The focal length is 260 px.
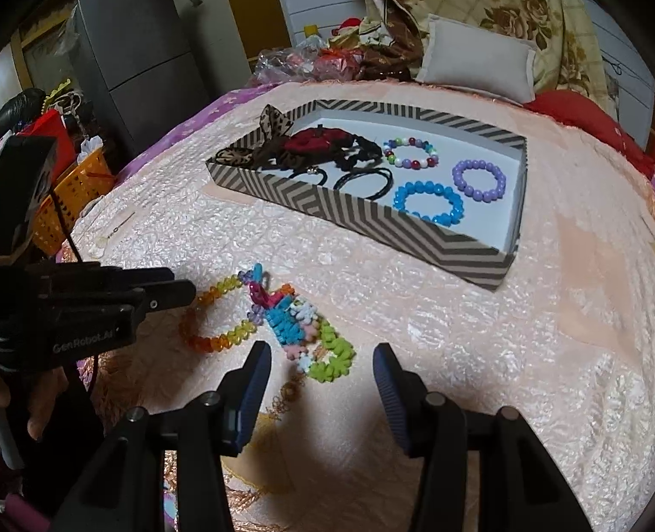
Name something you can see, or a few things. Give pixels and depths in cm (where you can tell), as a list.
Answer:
- rainbow bead bracelet (215,326)
- white pillow (480,60)
- striped box (416,241): 16.5 cm
- orange basket (75,193)

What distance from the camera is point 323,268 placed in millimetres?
188

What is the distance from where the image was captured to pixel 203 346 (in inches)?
6.26

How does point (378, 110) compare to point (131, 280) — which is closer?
point (131, 280)

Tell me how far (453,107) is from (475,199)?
12.81 inches

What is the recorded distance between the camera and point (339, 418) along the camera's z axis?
0.120m

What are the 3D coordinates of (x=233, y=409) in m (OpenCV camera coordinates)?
(-0.030, 0.045, 0.070)

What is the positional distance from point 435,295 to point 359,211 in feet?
0.252

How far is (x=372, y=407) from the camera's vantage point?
4.78 inches

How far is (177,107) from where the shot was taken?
3.556ft

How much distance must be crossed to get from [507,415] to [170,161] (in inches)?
23.91

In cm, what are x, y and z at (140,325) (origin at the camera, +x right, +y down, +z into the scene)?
(-16.3, 4.9, 18.2)

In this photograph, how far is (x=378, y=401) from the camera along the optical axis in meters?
0.123

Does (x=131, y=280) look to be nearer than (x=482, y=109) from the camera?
Yes

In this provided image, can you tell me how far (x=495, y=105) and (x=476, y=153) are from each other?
306 mm

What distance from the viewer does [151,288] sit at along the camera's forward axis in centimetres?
13.3

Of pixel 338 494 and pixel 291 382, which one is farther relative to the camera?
pixel 291 382

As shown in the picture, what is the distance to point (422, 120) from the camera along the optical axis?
29.9 centimetres
